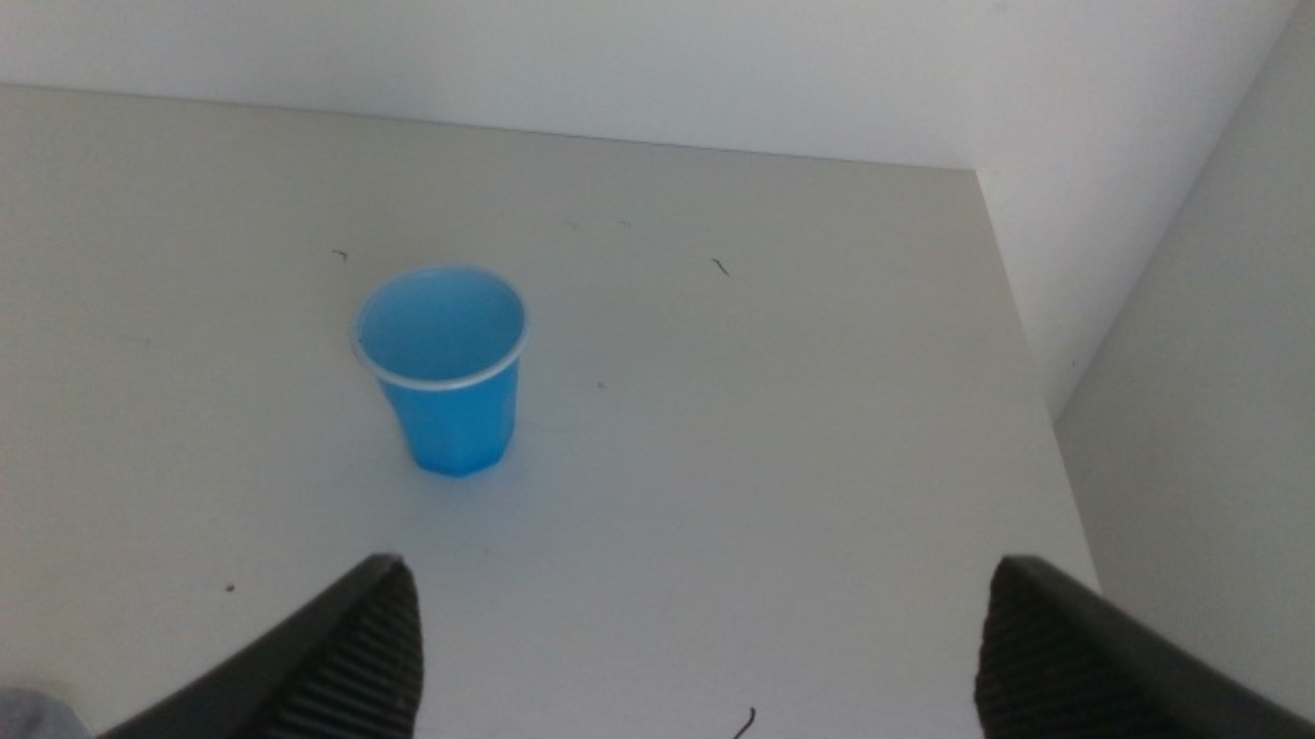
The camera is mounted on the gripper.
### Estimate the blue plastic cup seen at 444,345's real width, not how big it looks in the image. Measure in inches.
2.5

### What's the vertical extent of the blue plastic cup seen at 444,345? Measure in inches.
3.1

